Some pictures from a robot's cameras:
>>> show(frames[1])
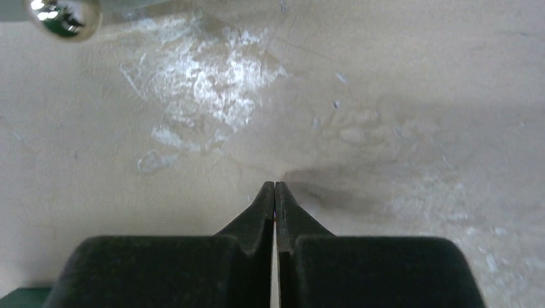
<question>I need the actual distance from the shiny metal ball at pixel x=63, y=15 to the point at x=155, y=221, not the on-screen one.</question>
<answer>Looks like 13.5 centimetres.</answer>
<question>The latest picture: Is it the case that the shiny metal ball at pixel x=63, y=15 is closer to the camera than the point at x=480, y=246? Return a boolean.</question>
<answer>True</answer>
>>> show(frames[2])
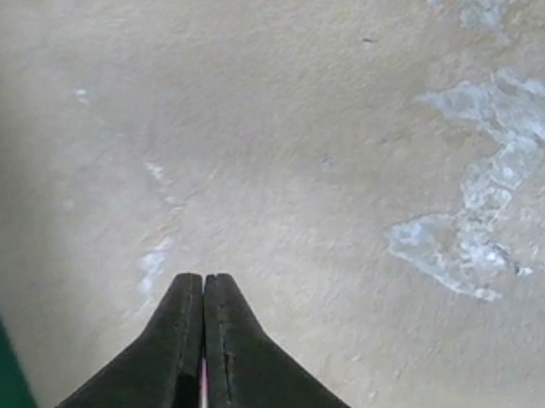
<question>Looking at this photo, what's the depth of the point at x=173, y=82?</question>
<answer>Roughly 19.2 centimetres.</answer>
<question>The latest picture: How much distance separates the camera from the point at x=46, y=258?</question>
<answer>Somewhere near 21.4 centimetres.</answer>
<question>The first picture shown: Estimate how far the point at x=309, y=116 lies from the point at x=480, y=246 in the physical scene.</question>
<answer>Somewhere around 11.0 centimetres.</answer>
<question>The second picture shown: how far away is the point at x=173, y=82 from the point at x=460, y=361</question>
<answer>10.8 centimetres</answer>
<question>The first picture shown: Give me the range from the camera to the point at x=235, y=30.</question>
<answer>About 14.3 centimetres from the camera.</answer>
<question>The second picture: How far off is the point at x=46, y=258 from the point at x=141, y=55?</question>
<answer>I get 6.7 centimetres.</answer>
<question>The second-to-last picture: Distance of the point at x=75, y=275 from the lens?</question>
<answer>The depth is 3.2 centimetres.</answer>
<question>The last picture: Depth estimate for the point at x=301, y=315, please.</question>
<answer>About 21.0 centimetres.</answer>
